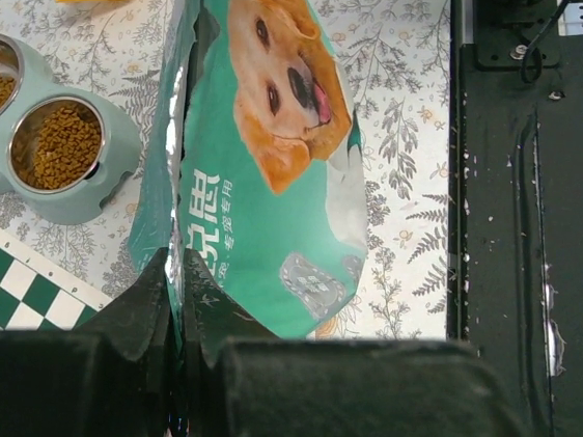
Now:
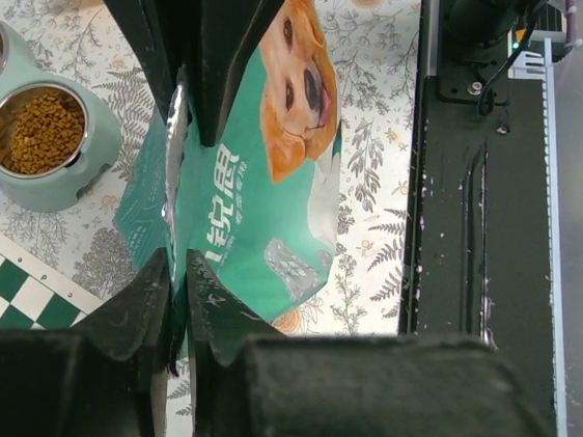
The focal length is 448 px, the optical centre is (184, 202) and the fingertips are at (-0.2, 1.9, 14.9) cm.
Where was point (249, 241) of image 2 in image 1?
[255, 262]
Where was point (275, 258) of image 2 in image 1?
[292, 275]
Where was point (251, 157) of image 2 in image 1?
[237, 173]
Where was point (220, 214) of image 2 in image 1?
[201, 243]
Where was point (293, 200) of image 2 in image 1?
[305, 207]
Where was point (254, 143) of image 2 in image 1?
[237, 158]
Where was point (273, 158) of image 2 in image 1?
[267, 168]
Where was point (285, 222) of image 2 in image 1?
[301, 231]
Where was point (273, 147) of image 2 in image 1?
[265, 157]
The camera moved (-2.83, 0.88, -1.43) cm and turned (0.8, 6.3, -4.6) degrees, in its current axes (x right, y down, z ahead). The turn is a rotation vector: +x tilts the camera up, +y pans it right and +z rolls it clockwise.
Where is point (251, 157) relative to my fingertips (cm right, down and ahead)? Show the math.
In image 1: (237, 173)
Lens distortion: small
With the camera's turn undone = (237, 173) rotated by (-0.8, -6.3, 4.6) degrees = (189, 182)
Shift in x = 189 - 251 = -62 px
Pixels from centre = 189 - 184 = 5 px
Depth = (focal length × move right - pixels from centre × move ahead) / shift = (448 × (-2.83) - 5 × (-1.43)) / (-62) = (-1267.84 - (-7.15)) / (-62) = -1260.69 / (-62) = 20.3 cm
Right of the camera = (x - centre x) × depth / focal length = (251 - 184) × 20.3 / 448 = 3.0 cm
Down from the camera = (y - centre y) × depth / focal length = (157 - 202) × 20.3 / 448 = -2.0 cm
Offset = (right, down, depth) - fingertips = (3.0, -2.0, 20.3) - (-0.2, 1.9, 14.9) = (3.2, -3.9, 5.4) cm
If I closed now, would that point be between the fingertips? no
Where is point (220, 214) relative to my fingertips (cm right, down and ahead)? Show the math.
In image 1: (201, 243)
Lens distortion: small
With the camera's turn undone = (201, 243) rotated by (-0.8, -6.3, 4.6) degrees = (148, 249)
Shift in x = 148 - 220 = -72 px
Pixels from centre = 148 - 184 = -36 px
Depth = (focal length × move right - pixels from centre × move ahead) / shift = (448 × (-2.83) - (-36) × (-1.43)) / (-72) = (-1267.84 - 51.48) / (-72) = -1319.32 / (-72) = 18.3 cm
Right of the camera = (x - centre x) × depth / focal length = (220 - 184) × 18.3 / 448 = 1.5 cm
Down from the camera = (y - centre y) × depth / focal length = (214 - 202) × 18.3 / 448 = 0.5 cm
Offset = (right, down, depth) - fingertips = (1.5, 0.5, 18.3) - (-0.2, 1.9, 14.9) = (1.7, -1.4, 3.4) cm
If I closed now, would that point be between the fingertips? no
